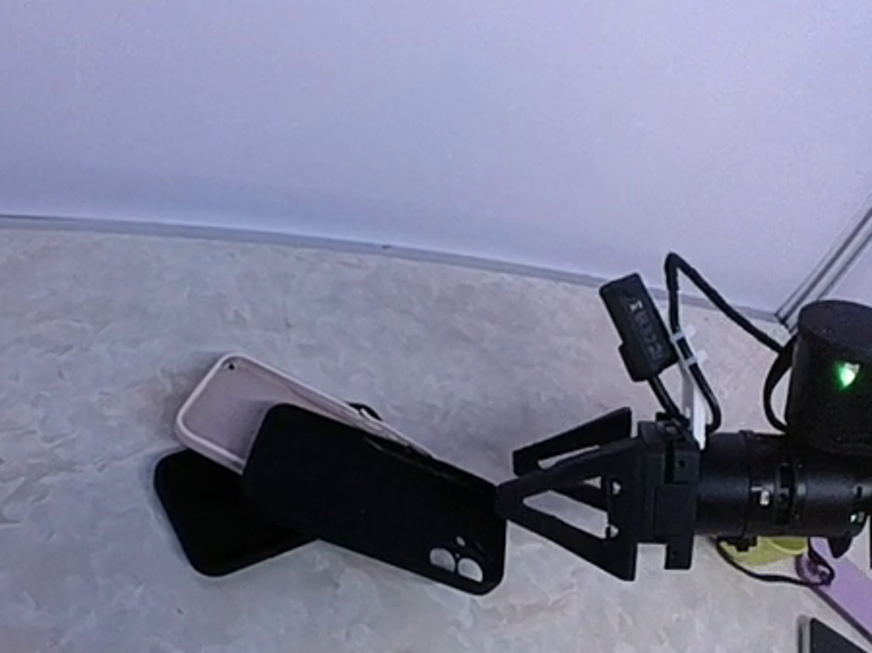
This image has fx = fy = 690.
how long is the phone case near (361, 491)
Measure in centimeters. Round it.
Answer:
15
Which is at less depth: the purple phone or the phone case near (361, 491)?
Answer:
phone case
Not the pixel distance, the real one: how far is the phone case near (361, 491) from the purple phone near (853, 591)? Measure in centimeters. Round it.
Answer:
49
